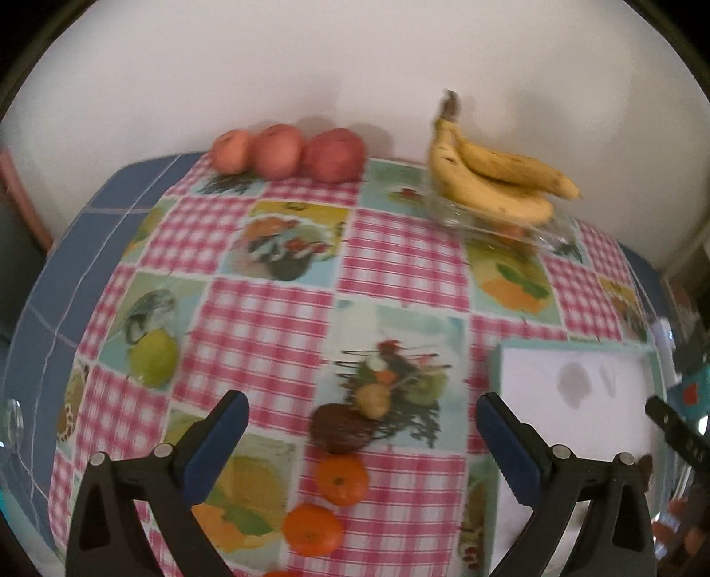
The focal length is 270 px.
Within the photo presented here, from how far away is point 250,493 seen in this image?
0.491 feet

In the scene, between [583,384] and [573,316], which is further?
[573,316]

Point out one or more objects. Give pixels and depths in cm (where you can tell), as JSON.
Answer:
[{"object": "white tray", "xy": [577, 437], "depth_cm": 17.1}, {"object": "green fruit", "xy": [155, 357], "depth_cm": 16.3}, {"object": "small brown kiwi", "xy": [340, 429], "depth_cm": 15.8}, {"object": "clear plastic box", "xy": [546, 238]}]

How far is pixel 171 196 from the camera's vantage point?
0.288 metres

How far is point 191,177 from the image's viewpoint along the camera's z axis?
0.317 m

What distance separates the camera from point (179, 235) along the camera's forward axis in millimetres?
252

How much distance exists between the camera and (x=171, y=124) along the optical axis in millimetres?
307

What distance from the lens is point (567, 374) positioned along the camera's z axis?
0.201 metres

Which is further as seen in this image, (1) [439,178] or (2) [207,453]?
(1) [439,178]

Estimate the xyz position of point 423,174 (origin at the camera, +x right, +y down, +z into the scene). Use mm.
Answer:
(88, -192, 337)

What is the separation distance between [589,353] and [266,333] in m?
0.307

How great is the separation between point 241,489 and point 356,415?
102 mm

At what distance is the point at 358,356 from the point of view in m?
0.206

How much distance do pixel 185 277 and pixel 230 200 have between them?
116mm

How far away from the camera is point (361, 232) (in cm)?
26.5

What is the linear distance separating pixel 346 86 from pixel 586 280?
0.411m

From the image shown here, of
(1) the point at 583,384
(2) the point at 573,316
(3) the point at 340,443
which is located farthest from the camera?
(2) the point at 573,316

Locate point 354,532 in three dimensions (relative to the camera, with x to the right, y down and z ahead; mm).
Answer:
(-3, 151, 142)
